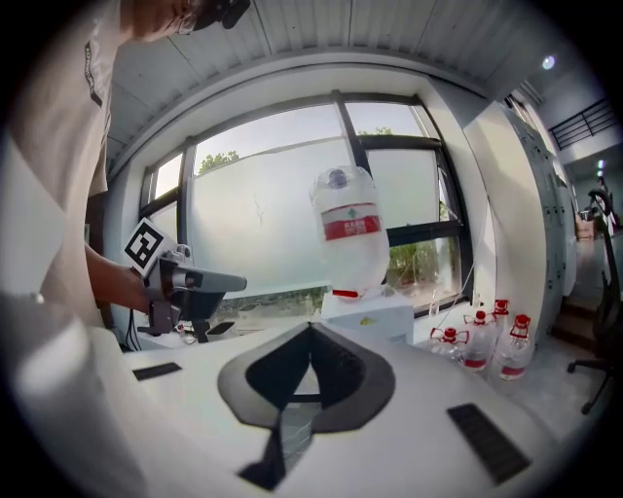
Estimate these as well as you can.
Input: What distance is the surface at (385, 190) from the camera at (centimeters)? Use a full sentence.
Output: From the lens, the surface at (385, 190) is about 111.3 cm away.
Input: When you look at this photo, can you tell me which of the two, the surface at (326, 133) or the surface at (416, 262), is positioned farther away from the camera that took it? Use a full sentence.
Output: Seen from the camera, of the surface at (326, 133) and the surface at (416, 262) the further one is the surface at (416, 262).
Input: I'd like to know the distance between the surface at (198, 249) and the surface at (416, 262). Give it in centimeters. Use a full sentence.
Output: The actual distance between the surface at (198, 249) and the surface at (416, 262) is close to 217.6 cm.
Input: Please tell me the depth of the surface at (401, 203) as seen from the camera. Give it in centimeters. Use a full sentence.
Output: The distance between the lens and the surface at (401, 203) is 111.5 cm.
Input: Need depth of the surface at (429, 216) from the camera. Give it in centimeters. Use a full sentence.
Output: The surface at (429, 216) is at a depth of 110.9 cm.
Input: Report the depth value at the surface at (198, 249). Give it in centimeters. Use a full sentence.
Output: From the viewpoint of this photo, the surface at (198, 249) is 121.1 cm away.
